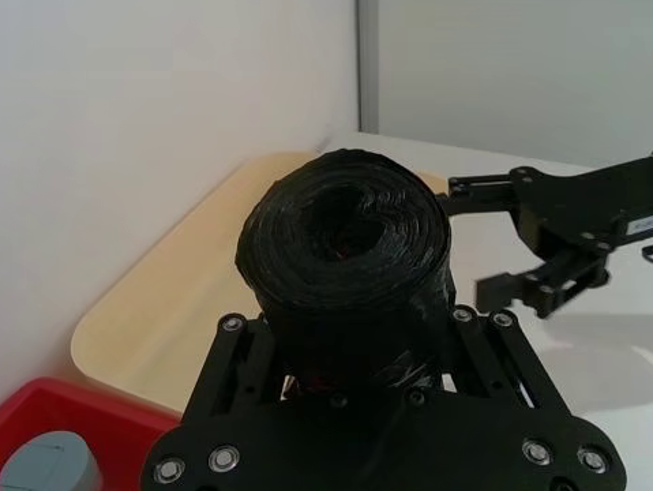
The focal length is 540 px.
The distance between the lens and the point at (11, 2) is 33.2 centimeters.
Straight-line distance, the point at (79, 456) to the point at (532, 392): 29.6 centimeters.
Looking at the point at (400, 47) and the point at (532, 392), the one further back is the point at (400, 47).
Subtracting the depth of the point at (216, 445) from that of the point at (130, 475) gives 28.5 centimeters.
As far as I can tell, the point at (26, 108) is 36.0 centimeters from the camera.
